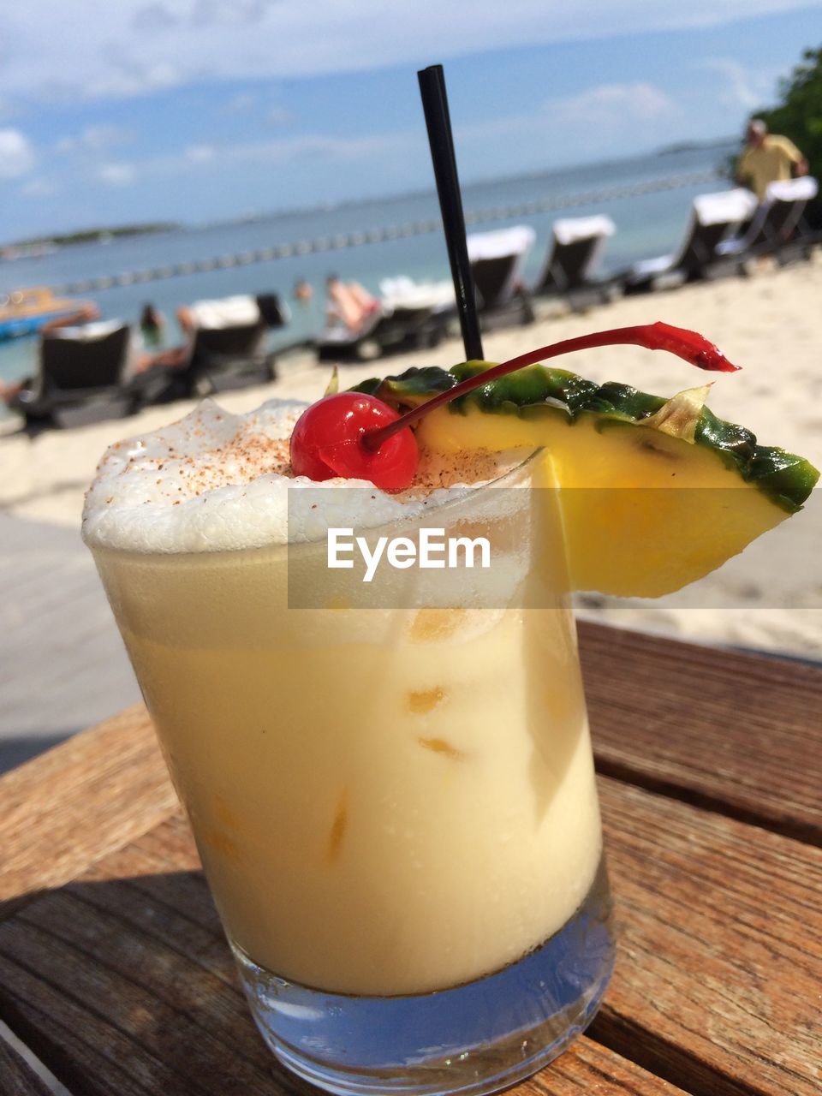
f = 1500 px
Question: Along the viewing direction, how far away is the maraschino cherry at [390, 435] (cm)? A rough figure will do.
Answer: 26 centimetres

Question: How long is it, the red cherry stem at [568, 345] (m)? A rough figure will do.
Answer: 0.06 metres

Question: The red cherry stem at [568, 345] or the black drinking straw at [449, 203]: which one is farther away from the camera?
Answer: the black drinking straw

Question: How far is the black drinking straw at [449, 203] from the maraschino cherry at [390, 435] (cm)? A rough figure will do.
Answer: 6 centimetres

